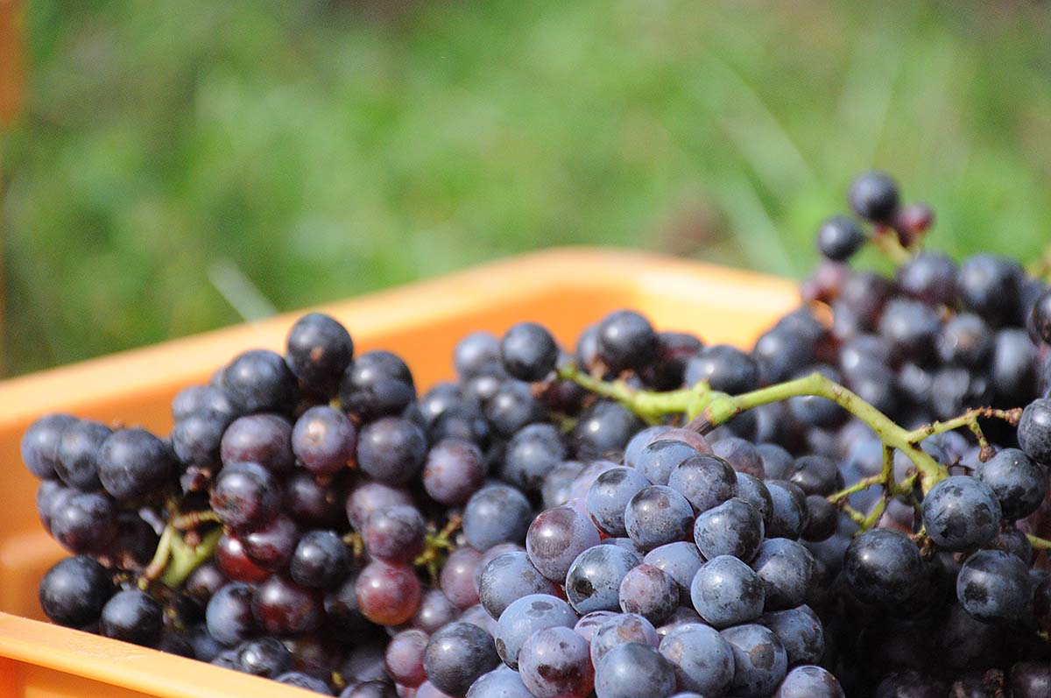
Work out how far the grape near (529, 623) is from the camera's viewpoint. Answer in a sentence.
The grape near (529, 623) lies at roughly 31 centimetres from the camera.

